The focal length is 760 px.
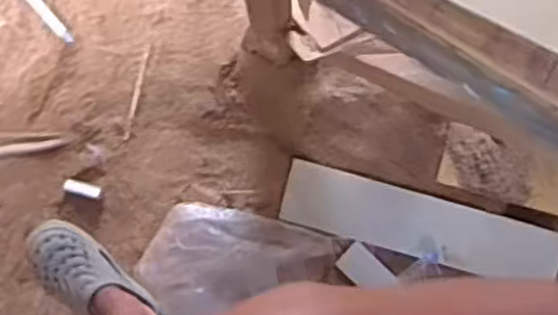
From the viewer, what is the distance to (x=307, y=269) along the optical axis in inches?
60.86

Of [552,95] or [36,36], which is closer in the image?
[552,95]

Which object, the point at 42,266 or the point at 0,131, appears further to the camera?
the point at 0,131

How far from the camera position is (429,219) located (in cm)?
153.8

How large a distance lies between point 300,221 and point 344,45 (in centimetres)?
44.6

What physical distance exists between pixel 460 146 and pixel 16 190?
88.4 centimetres

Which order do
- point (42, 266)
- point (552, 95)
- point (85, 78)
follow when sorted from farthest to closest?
1. point (85, 78)
2. point (42, 266)
3. point (552, 95)

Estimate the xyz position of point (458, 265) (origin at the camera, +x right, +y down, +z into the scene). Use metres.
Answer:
(0.374, 0.225, 1.551)

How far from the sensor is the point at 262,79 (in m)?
1.544

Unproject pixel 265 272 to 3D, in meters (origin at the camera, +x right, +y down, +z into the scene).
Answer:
(-0.026, 0.230, 1.522)

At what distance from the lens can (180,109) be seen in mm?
1568

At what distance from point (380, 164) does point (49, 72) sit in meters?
0.695

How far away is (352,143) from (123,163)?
18.26 inches

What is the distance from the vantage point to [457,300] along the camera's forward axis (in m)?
0.395

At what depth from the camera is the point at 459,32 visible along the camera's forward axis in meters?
0.817

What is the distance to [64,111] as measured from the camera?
158.4 cm

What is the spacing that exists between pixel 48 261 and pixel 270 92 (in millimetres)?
527

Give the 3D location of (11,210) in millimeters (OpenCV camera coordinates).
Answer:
(-521, 106, 1554)

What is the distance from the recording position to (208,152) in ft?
5.156

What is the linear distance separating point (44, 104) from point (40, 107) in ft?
0.034

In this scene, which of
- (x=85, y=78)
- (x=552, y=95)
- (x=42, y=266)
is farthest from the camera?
(x=85, y=78)

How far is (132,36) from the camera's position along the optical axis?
5.224 feet

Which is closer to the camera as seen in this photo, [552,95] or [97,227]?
[552,95]
